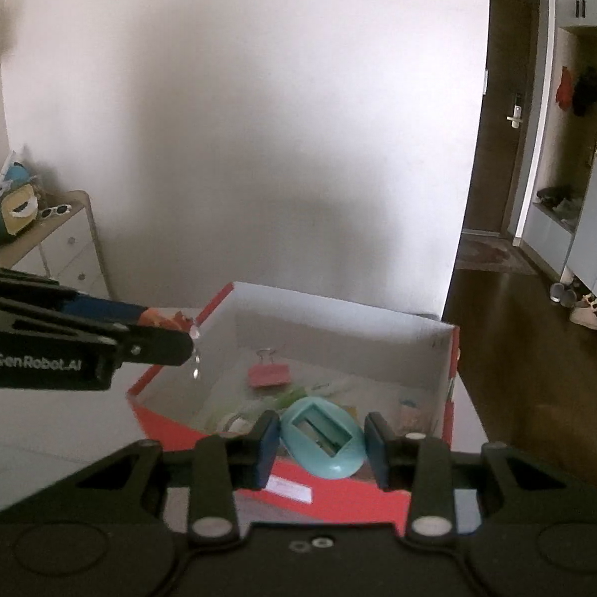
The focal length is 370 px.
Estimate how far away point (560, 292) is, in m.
2.016
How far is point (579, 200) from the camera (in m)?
2.008
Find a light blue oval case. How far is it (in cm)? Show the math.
Location: (321, 435)
Endpoints: (290, 406), (356, 471)
Size in the image = sqrt((356 - 290)^2 + (471 - 406)^2) = 93 px
Actual size: about 3.7 cm
Distance from the camera = focal length * actual size / size in the image = 370 * 3.7 / 93 = 14.7 cm
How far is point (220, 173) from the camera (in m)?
1.016
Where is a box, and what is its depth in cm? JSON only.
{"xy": [382, 358], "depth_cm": 43.4}
